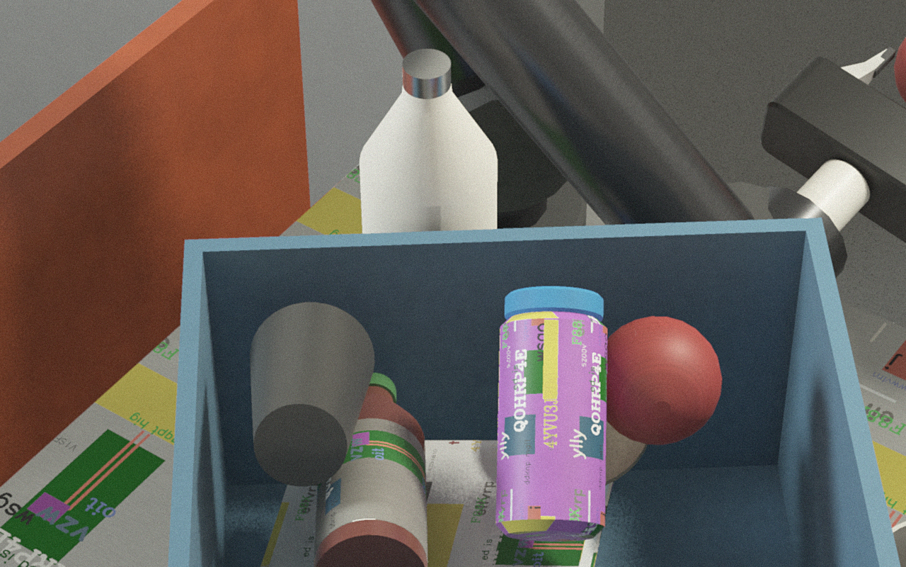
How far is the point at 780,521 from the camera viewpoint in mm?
1666

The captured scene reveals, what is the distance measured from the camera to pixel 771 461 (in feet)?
5.578

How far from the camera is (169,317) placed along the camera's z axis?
204.6 centimetres

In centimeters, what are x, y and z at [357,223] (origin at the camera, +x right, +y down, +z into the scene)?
(-7.3, -4.6, 189.0)

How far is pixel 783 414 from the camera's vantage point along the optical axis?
1669 millimetres

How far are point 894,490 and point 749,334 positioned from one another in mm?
169

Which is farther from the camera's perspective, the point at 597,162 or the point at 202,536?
the point at 597,162

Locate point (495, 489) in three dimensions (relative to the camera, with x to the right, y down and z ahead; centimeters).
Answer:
(2.6, 12.8, 154.1)

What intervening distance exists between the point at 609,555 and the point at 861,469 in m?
0.280

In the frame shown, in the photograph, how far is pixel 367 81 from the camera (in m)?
2.805

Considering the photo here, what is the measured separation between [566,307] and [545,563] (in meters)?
0.159

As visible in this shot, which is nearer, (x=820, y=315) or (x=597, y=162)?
(x=820, y=315)

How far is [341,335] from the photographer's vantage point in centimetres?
148.6

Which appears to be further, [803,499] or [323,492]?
[803,499]

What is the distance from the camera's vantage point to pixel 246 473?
168.5 cm

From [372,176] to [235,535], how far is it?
0.271m

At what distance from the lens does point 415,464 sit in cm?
149.8

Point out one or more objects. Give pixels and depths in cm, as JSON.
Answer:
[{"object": "bottle", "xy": [376, 490], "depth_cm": 145.1}, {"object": "jar", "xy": [552, 415], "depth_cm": 143.6}]
